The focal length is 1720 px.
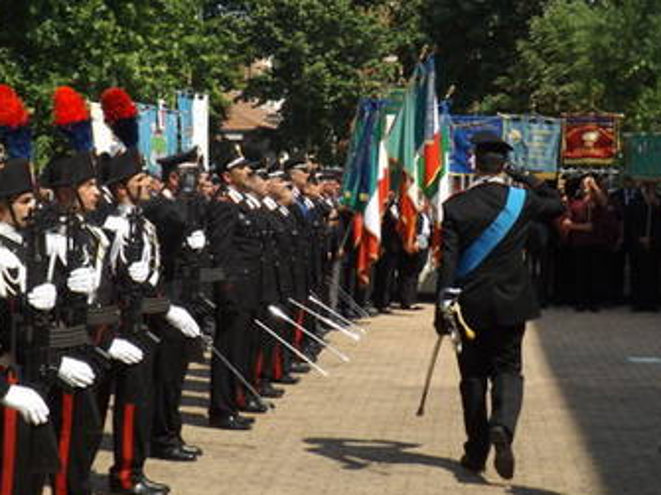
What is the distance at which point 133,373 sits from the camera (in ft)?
30.3

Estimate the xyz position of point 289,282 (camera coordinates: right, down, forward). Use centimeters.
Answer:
(-36, 31, 1511)

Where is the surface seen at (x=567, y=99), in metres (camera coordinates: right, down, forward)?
(6.10, -3.81, 44.66)

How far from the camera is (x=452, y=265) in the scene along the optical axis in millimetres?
10395

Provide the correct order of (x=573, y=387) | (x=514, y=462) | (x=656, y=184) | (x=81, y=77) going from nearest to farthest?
(x=514, y=462) < (x=573, y=387) < (x=656, y=184) < (x=81, y=77)

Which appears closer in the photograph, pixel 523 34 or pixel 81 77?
pixel 81 77

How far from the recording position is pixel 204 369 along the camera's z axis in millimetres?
16437

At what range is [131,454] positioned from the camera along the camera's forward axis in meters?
9.55

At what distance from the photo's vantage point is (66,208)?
824 cm

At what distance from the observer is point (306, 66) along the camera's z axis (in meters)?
56.9

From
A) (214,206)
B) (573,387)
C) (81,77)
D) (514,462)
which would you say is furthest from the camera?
(81,77)

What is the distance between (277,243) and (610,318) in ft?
31.6

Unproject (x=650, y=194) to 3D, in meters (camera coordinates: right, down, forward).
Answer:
(4.42, -0.74, 23.98)

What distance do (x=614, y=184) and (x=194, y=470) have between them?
1763 cm

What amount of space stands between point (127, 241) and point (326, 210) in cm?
1216

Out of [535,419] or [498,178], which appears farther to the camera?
[535,419]

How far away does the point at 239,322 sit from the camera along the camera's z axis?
12.8 meters

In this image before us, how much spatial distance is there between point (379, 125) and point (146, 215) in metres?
9.80

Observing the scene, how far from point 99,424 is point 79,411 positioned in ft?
0.85

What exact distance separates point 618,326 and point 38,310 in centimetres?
1568

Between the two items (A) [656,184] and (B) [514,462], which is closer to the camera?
(B) [514,462]

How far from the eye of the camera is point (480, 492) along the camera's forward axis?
10134mm

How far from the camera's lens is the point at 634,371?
1664cm
